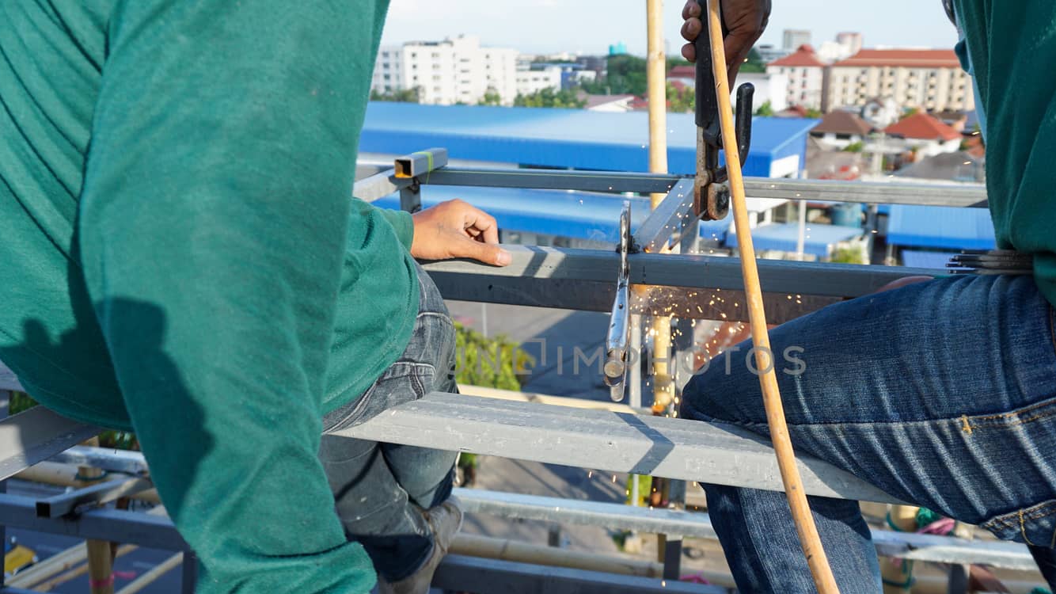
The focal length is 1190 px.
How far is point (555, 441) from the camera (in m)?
1.095
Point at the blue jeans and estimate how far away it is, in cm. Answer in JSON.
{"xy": [396, 468], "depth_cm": 160.3}
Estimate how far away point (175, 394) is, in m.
0.890
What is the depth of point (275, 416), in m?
0.914
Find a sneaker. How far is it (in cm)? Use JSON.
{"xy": [421, 580], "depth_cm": 175.5}
